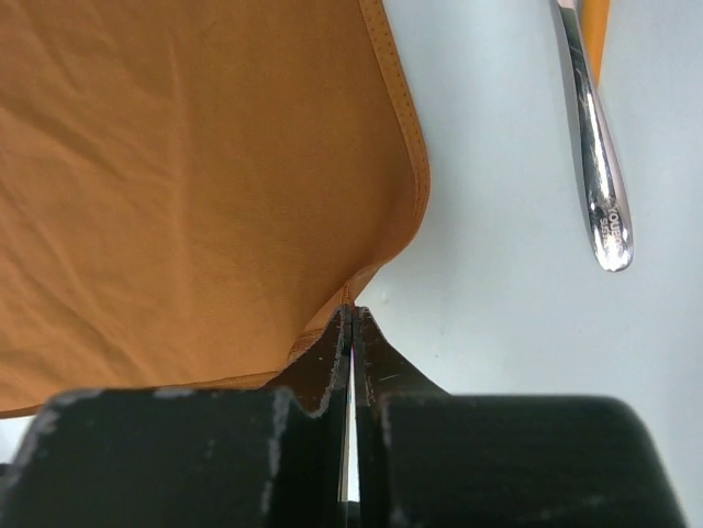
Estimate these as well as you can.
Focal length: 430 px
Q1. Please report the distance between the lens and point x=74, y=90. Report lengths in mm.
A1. 232

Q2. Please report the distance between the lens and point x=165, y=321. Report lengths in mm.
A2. 269

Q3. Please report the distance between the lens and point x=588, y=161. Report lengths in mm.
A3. 164

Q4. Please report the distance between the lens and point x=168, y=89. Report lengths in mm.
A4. 213

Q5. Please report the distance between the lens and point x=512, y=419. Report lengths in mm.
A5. 32

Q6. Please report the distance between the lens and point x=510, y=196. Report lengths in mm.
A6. 180

